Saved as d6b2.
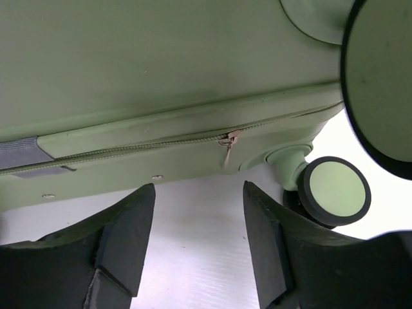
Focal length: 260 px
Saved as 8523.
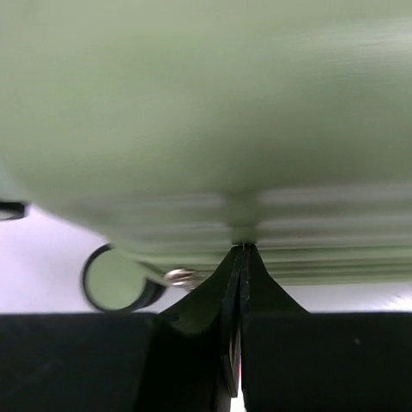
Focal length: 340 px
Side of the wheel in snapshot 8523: left.
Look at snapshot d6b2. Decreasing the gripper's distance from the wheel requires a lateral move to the right.
